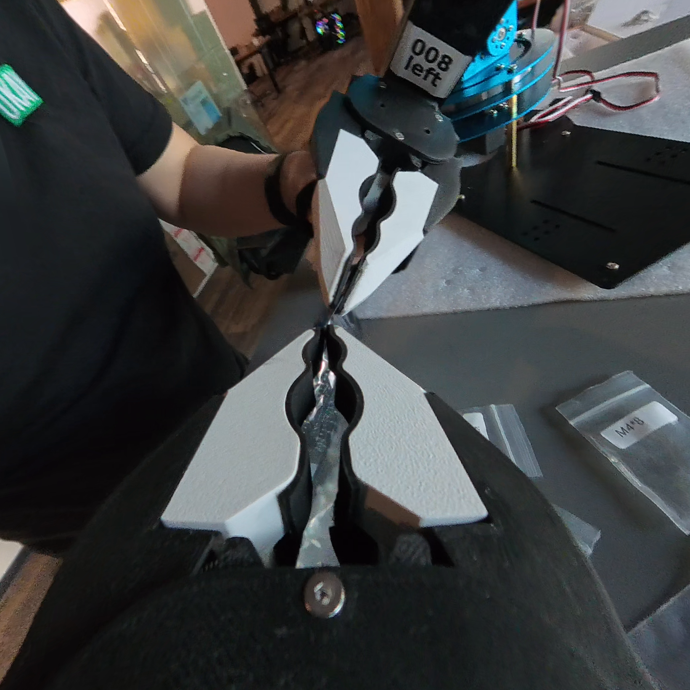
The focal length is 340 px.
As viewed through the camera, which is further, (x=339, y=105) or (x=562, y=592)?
(x=339, y=105)

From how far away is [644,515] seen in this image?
13.9cm

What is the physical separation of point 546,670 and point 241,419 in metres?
0.07

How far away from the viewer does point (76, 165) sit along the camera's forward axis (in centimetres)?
24.9

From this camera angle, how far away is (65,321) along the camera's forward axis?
24.2 cm

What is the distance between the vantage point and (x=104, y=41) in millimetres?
2233

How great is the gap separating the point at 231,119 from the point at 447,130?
181.1cm

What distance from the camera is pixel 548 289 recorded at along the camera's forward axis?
0.722ft

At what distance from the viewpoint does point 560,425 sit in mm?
171

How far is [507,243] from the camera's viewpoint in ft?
0.85

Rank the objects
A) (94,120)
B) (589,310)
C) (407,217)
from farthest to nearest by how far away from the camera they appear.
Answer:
(94,120) > (589,310) > (407,217)

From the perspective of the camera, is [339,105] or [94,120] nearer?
[339,105]

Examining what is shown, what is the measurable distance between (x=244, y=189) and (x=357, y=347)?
1.001 feet

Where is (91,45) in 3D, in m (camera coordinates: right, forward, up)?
(-0.223, 0.297, 0.260)

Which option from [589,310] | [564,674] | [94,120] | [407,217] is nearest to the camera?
[564,674]

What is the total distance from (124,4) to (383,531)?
364.4 cm

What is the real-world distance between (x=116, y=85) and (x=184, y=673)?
0.44m

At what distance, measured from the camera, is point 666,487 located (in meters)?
0.14

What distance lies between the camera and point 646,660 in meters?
0.11

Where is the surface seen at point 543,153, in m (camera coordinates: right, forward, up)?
(0.167, 0.304, 0.161)

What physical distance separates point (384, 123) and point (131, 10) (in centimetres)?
348.4

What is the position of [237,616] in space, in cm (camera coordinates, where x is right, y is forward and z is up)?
(-1.5, 4.5, -3.9)
